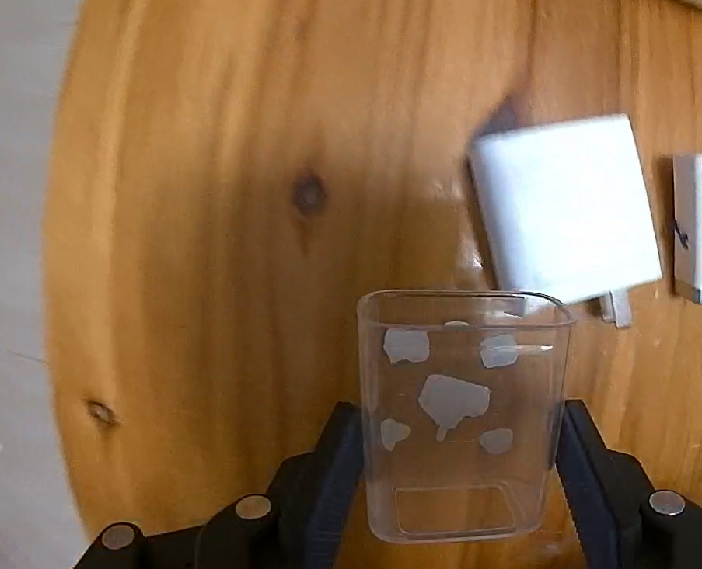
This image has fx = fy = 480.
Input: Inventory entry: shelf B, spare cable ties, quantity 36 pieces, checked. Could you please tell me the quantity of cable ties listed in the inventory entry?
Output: 36 pieces
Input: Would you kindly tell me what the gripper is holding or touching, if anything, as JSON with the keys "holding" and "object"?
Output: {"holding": true, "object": "clear plastic container with pale patches"}
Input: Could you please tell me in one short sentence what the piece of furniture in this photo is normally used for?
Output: It is normally used as a surface for putting things on, such as for eating or working.
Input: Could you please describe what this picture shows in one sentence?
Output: A black gripper holds a clear plastic container with pale patches on it above a wooden table, with a white square object nearby and another white object at the right edge.
Input: Camera-to-point x=280, y=253 range (m)?
Output: 0.177
Input: Ranking point x=494, y=390 and the point @ x=564, y=208 by distance from the camera, which comes out farther?
Output: point @ x=564, y=208
Input: Find the depth of point x=391, y=46. Use m.
Output: 0.164
Input: Estimate the distance from the camera to the wooden table @ x=268, y=84. Use m.
Output: 0.172
